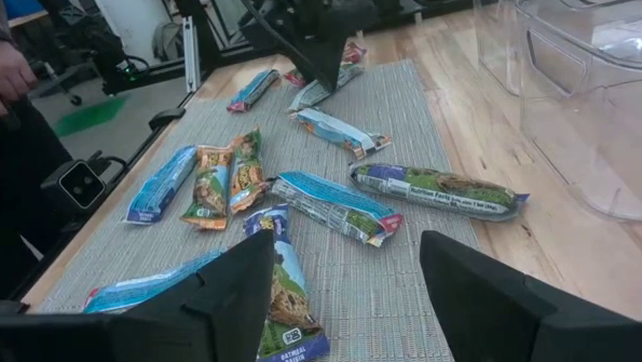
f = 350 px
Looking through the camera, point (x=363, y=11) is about 38cm away.
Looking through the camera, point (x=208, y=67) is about 72cm away.
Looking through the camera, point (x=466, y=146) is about 33cm away.
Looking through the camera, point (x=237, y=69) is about 69cm away.
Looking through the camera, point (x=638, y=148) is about 27cm away.
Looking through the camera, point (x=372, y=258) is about 25cm away.
